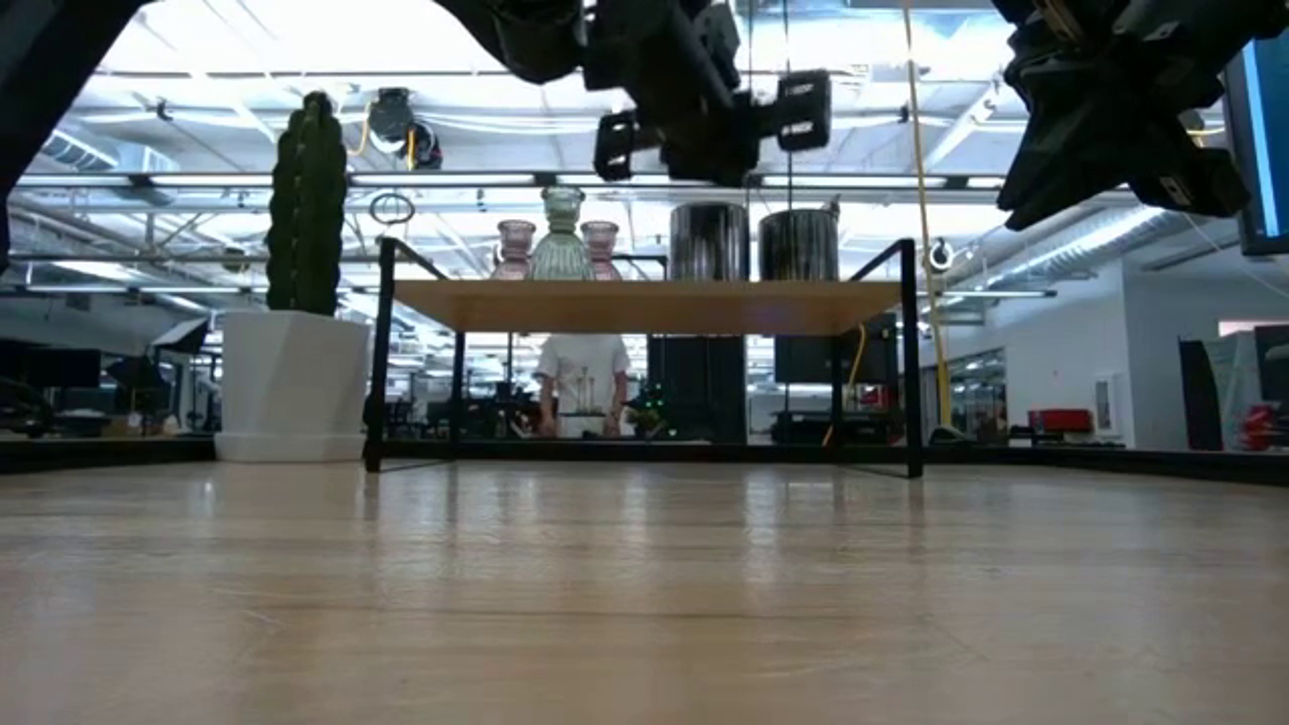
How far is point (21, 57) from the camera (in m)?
0.373
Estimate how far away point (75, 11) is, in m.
0.386
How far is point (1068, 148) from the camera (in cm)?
33.1
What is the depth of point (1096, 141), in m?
0.353
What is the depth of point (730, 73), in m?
0.459
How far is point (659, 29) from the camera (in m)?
0.374
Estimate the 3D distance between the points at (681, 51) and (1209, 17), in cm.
26.1
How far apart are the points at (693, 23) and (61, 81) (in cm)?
40.3
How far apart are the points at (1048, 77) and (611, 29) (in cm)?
23.6
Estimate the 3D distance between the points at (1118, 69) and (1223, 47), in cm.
5.8
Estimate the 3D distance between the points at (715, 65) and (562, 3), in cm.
12.2
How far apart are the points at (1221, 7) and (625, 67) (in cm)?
29.0
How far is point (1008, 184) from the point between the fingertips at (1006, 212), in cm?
1.5
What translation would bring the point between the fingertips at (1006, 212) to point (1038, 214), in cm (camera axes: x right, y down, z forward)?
1.4, 0.2, -0.6
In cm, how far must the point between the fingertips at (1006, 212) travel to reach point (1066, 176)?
3.4
